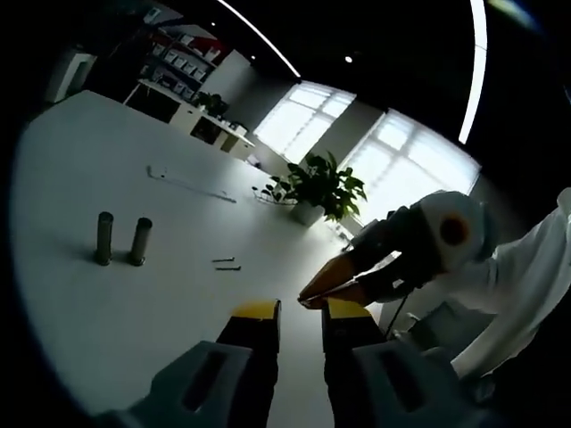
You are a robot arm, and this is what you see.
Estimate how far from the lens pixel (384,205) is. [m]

around 2.352 meters

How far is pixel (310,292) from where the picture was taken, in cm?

around 13.3 centimeters

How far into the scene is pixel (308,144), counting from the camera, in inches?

around 126.4 inches

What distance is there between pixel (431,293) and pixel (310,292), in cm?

around 249.4 centimeters

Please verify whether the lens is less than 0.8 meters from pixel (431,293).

no

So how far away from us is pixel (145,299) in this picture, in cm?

around 14.9 centimeters

